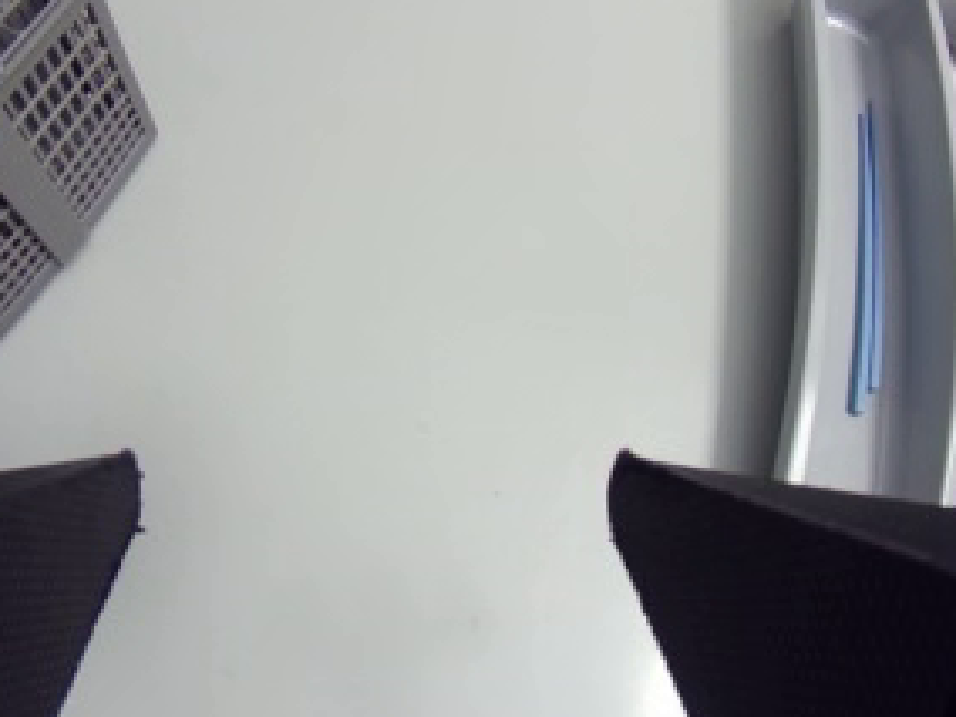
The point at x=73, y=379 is 0 mm above the work surface.
